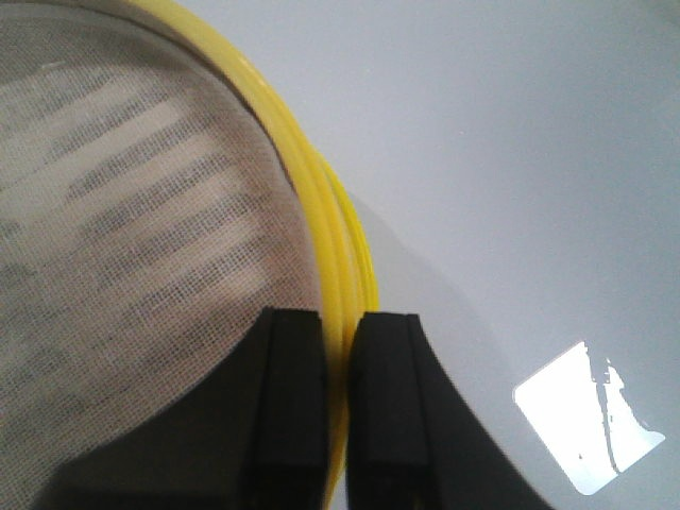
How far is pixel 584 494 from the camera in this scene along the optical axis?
0.232 m

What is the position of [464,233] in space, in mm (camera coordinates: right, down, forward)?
(61, 1, 257)

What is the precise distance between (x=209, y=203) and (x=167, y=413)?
93 mm

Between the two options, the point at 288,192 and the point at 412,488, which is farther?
the point at 288,192

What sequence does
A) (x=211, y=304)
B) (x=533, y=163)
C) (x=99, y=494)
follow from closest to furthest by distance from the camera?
1. (x=99, y=494)
2. (x=211, y=304)
3. (x=533, y=163)

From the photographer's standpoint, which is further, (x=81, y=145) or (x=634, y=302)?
(x=634, y=302)

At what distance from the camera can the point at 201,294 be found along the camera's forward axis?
15.8 centimetres

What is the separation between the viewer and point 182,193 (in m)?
0.162

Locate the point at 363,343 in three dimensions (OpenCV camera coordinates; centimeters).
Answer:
(0.4, 2.2, 10.1)

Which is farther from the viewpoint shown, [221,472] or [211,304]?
[211,304]

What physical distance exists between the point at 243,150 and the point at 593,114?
0.194 metres

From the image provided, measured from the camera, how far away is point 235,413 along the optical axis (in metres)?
0.078

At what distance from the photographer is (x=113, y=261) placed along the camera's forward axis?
0.161m

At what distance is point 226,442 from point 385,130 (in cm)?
21.7

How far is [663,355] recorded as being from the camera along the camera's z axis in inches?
9.57

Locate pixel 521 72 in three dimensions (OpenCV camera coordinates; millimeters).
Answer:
(94, -83, 274)

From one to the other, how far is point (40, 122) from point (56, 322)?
2.51 inches

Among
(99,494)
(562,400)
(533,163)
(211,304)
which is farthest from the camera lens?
(533,163)

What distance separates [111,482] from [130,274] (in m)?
0.106

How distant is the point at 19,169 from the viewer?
6.54 inches

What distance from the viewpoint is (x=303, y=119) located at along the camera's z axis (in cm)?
27.2

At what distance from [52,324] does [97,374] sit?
0.068 feet

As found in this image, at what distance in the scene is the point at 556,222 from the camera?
0.844ft
